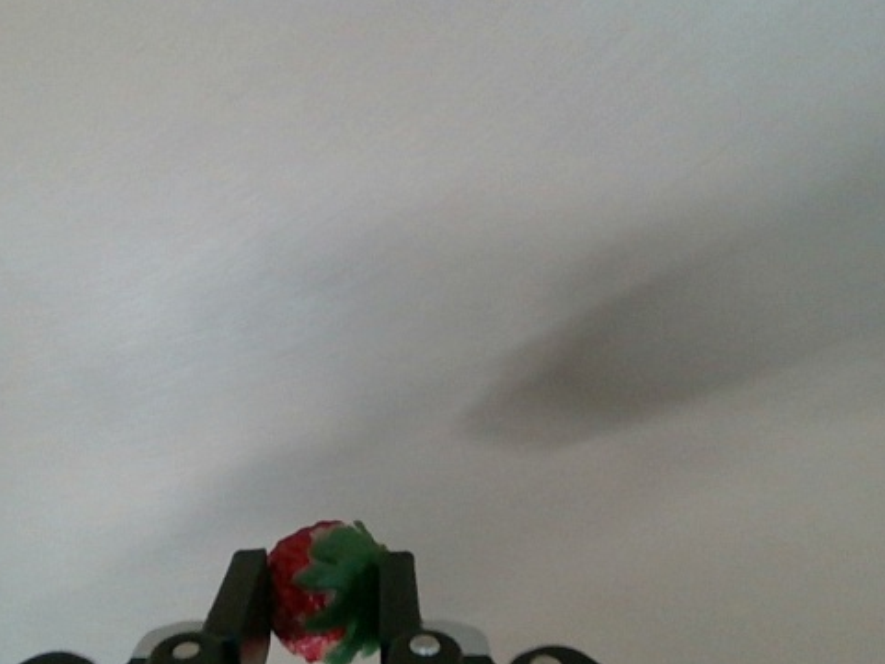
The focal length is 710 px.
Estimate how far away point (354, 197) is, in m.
0.218
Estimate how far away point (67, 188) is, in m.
0.246
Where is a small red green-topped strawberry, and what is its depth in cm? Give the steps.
Pixel: (322, 567)
Edge pixels: (318, 662), (330, 520)
Size in the image = √((330 - 318)² + (662 - 520)²) = 143 px
Real size ≈ 2.9 cm
Distance = focal length × real size / size in the image = 710 × 2.9 / 143 = 14.4 cm
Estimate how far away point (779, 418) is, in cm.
20.1
